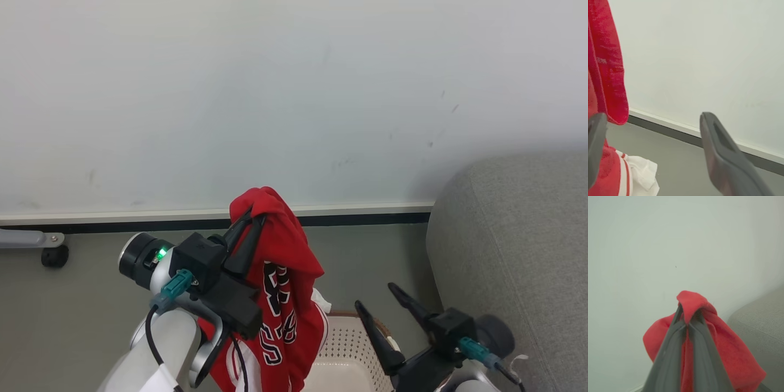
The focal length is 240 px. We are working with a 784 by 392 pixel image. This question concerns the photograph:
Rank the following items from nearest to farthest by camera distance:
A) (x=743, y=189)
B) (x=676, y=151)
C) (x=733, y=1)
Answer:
(x=743, y=189) < (x=733, y=1) < (x=676, y=151)

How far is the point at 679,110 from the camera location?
769mm

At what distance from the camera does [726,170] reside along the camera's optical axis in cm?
8.0

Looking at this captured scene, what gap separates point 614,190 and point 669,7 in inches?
21.89

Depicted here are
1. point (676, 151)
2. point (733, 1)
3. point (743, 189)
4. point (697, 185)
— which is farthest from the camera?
point (676, 151)

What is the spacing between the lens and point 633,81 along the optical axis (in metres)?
0.801

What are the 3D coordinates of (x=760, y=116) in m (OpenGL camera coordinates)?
(0.198, -0.050, -0.655)

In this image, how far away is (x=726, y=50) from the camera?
2.047 feet

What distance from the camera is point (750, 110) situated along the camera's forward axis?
66.1 cm

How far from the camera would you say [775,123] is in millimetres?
647

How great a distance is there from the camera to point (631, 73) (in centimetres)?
79.2

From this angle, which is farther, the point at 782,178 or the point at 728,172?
the point at 782,178

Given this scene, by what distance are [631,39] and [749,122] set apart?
43.3cm

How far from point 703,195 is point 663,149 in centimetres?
21.6

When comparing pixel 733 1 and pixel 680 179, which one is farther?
pixel 680 179

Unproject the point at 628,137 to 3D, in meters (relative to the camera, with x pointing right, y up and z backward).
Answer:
(-0.208, -0.143, -0.837)

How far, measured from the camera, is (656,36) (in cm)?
69.5

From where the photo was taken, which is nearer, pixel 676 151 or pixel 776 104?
pixel 776 104

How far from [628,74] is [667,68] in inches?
6.12

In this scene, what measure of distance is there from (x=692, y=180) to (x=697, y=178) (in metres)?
0.017

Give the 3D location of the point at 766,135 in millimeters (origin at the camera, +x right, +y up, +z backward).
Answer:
(220, -103, -670)

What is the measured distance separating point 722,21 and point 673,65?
191 millimetres

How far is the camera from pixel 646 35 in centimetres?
71.0
